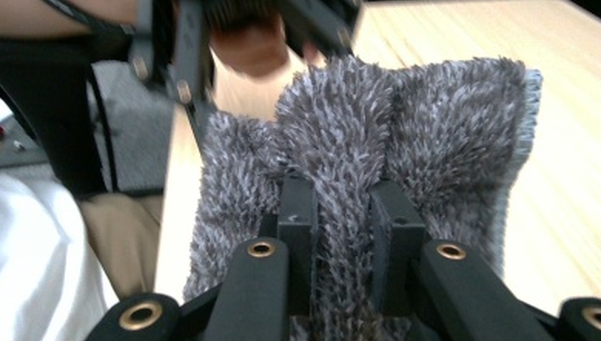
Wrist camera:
Looking at this photo, what's the depth of the spot at pixel x=30, y=179? Reply in plain English.
Somewhere near 35.3 cm.
What depth would a depth sensor at the camera report for the grey fuzzy cloth located at x=407, y=125? Reply in plain English.
Estimated at 11.6 cm.
Depth-wise, which is further back, the spot at pixel x=572, y=227 or the spot at pixel x=466, y=113? Reply in plain English.
That's the spot at pixel x=572, y=227.
The spot at pixel x=567, y=159 or the spot at pixel x=350, y=270, which one's closer? Reply in plain English.
The closer one is the spot at pixel x=350, y=270.
Identify whichever of the spot at pixel x=496, y=138 and the spot at pixel x=426, y=246 lies farther from the camera. Reply in plain English.
The spot at pixel x=496, y=138 is farther.
In the actual world, the spot at pixel x=466, y=113 is how far from the grey fuzzy cloth located at x=407, y=125? Reply in plain English.
About 1.9 cm apart.
What's the straight distance from the spot at pixel x=30, y=179 over to the spot at pixel x=567, y=159? Reply in plain English.
~53.2 cm
